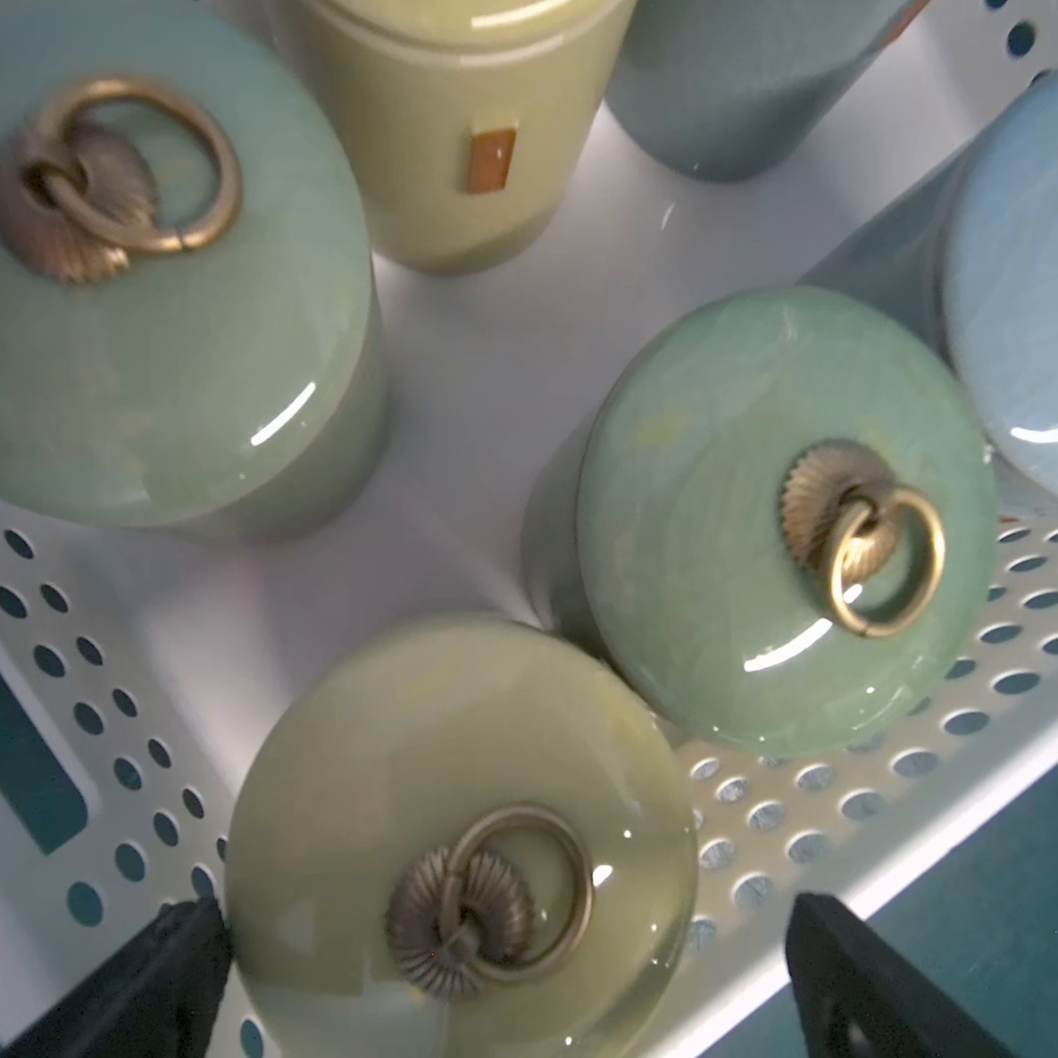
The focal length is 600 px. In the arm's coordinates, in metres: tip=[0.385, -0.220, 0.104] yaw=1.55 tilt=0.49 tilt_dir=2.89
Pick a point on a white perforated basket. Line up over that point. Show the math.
White perforated basket: at (214, 628)
Spot straight below the gripper: (511, 910)
Error right in the picture ≈ -0.075 m
Error up in the picture ≈ 0.036 m
Picture right, in the arm's axes = (cos(yaw), sin(yaw)) = (cos(1.55), sin(1.55)) = (0.021, 1.000)
Picture up, in the arm's axes = (-sin(yaw), cos(yaw)) = (-1.000, 0.021)
Move = error right × picture right + error up × picture up = -0.075 × (0.021, 1.000) + 0.036 × (-1.000, 0.021) = (-0.038, -0.074) m
Target = tip + move = (0.385, -0.220) + (-0.038, -0.074) = (0.347, -0.294) m
Length of the move = √((-0.038)² + (-0.074)²) = 0.083 m
Already lined up (within 0.02 m)? 0.083 ≥ 0.02, so no
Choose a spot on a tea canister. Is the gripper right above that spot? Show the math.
Tea canister: at (101, 260)
Spot straight below the gripper: (511, 910)
Error right in the picture ≈ -0.058 m
Error up in the picture ≈ 0.090 m
Picture right, in the arm's axes = (cos(yaw), sin(yaw)) = (cos(1.55), sin(1.55)) = (0.021, 1.000)
Picture up, in the arm's axes = (-sin(yaw), cos(yaw)) = (-1.000, 0.021)
Move = error right × picture right + error up × picture up = -0.058 × (0.021, 1.000) + 0.090 × (-1.000, 0.021) = (-0.091, -0.056) m
Target = tip + move = (0.385, -0.220) + (-0.091, -0.056) = (0.294, -0.276) m
Length of the move = √((-0.091)² + (-0.056)²) = 0.107 m
Lined up (within 0.02 m)? 0.107 ≥ 0.02, so no
